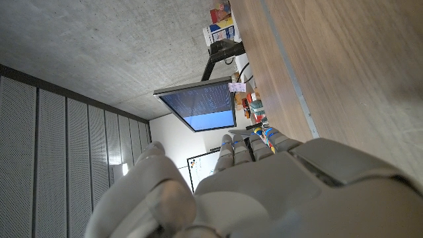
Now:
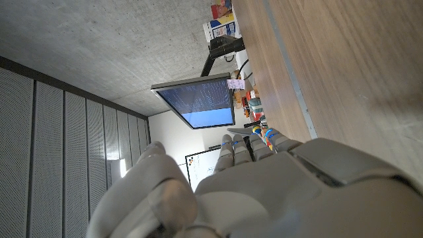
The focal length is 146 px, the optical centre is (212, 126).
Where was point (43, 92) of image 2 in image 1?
[46, 99]
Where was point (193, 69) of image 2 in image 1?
[193, 72]
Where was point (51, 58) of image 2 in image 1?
[53, 66]
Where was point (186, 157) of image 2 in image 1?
[188, 159]
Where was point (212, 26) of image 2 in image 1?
[212, 30]
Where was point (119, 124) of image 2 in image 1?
[121, 129]
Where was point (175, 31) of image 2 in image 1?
[175, 36]
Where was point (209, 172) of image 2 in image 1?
[210, 174]
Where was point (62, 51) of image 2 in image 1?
[64, 58]
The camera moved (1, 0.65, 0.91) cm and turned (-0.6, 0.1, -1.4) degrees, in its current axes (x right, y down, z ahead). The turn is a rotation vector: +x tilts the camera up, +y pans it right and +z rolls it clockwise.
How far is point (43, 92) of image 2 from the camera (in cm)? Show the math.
Match in image 1: (46, 99)
Lens distortion: small
With the camera's turn undone = (46, 99) rotated by (0.6, -0.1, 1.4) degrees = (46, 93)
Disparity in x = 46 - 43 = 3 px, too small to triangulate
Depth by eye ≈ 122.9 cm
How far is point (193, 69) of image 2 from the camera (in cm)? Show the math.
Match in image 1: (193, 72)
Lens distortion: small, but non-square pixels can throw off triangulation
Depth by eye ≈ 162.6 cm
